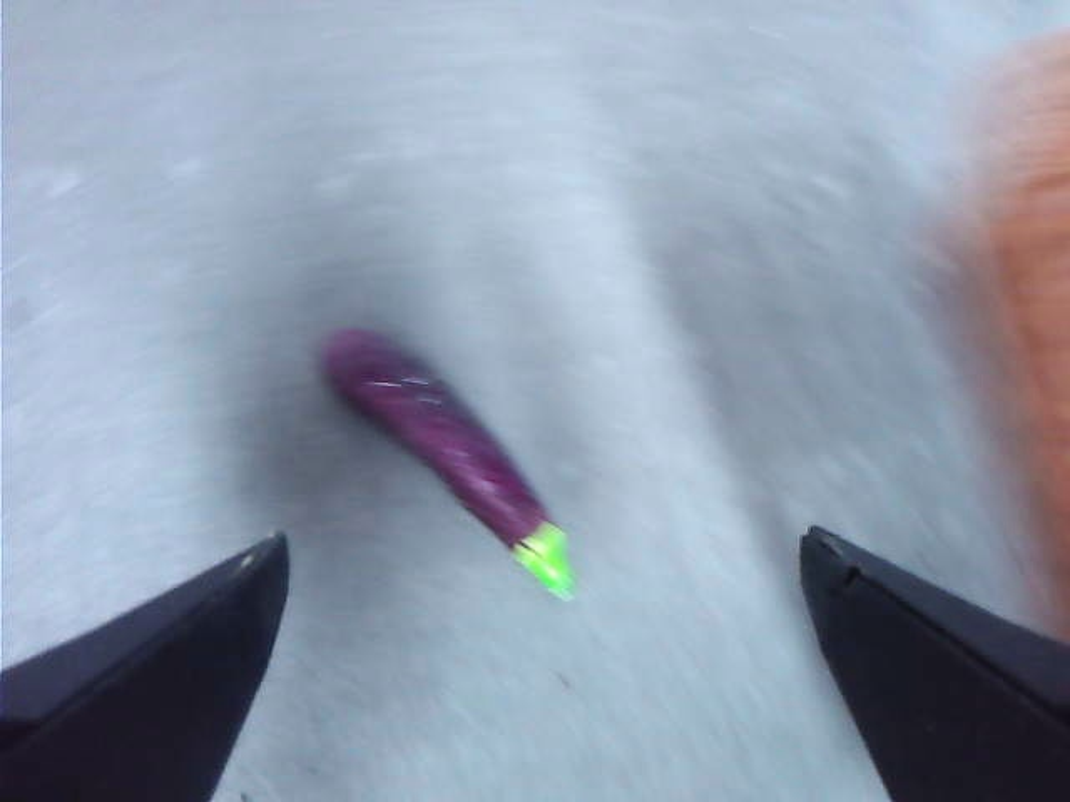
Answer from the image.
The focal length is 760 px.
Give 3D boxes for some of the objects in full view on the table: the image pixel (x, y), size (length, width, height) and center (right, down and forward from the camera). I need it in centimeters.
purple toy eggplant: [385, 383]; [17.2, 3.7, 3.9]; [-4.0, 2.9, 38.6] cm

